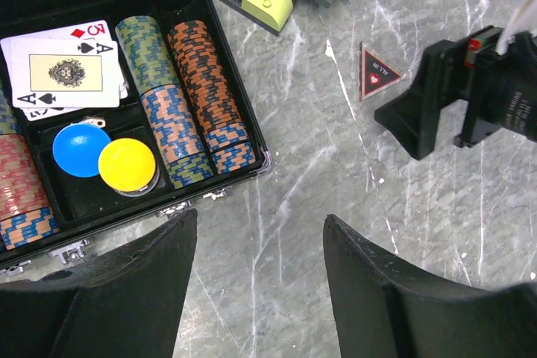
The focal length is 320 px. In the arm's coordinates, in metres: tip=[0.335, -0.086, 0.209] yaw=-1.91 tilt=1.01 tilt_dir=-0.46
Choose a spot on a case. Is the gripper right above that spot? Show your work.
Case: pixel (92, 209)
Where the gripper would land: (230, 217)
Offset right in the image: about -0.133 m
Offset up in the image: about 0.006 m
Image right, in the arm's axes = (cos(yaw), sin(yaw)) = (cos(-1.91), sin(-1.91)) = (-0.333, -0.943)
Image up, in the arm's axes = (-sin(yaw), cos(yaw)) = (0.943, -0.333)
Move = offset right * image right + offset up * image up = -0.133 * (-0.333, -0.943) + 0.006 * (0.943, -0.333) = (0.050, 0.123) m
Target = tip + move = (0.335, -0.086) + (0.050, 0.123) = (0.385, 0.037) m
Distance to move = sqrt(0.050^2 + 0.123^2) = 0.133 m
Lined up (within 0.02 m)? 0.133 >= 0.02, so no
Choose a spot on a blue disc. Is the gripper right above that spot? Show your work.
Blue disc: pixel (81, 141)
Where the gripper would land: (230, 217)
Offset right in the image: about -0.139 m
Offset up in the image: about 0.067 m
Image right, in the arm's axes = (cos(yaw), sin(yaw)) = (cos(-1.91), sin(-1.91)) = (-0.333, -0.943)
Image up, in the arm's axes = (-sin(yaw), cos(yaw)) = (0.943, -0.333)
Move = offset right * image right + offset up * image up = -0.139 * (-0.333, -0.943) + 0.067 * (0.943, -0.333) = (0.109, 0.109) m
Target = tip + move = (0.335, -0.086) + (0.109, 0.109) = (0.444, 0.023) m
Distance to move = sqrt(0.109^2 + 0.109^2) = 0.154 m
Lined up (within 0.02 m)? 0.154 >= 0.02, so no
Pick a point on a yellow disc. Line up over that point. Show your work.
Yellow disc: pixel (127, 159)
Where the gripper would land: (230, 217)
Offset right in the image: about -0.098 m
Offset up in the image: about 0.051 m
Image right, in the arm's axes = (cos(yaw), sin(yaw)) = (cos(-1.91), sin(-1.91)) = (-0.333, -0.943)
Image up, in the arm's axes = (-sin(yaw), cos(yaw)) = (0.943, -0.333)
Move = offset right * image right + offset up * image up = -0.098 * (-0.333, -0.943) + 0.051 * (0.943, -0.333) = (0.081, 0.075) m
Target = tip + move = (0.335, -0.086) + (0.081, 0.075) = (0.416, -0.011) m
Distance to move = sqrt(0.081^2 + 0.075^2) = 0.110 m
Lined up to begin with (within 0.02 m)? 0.110 >= 0.02, so no
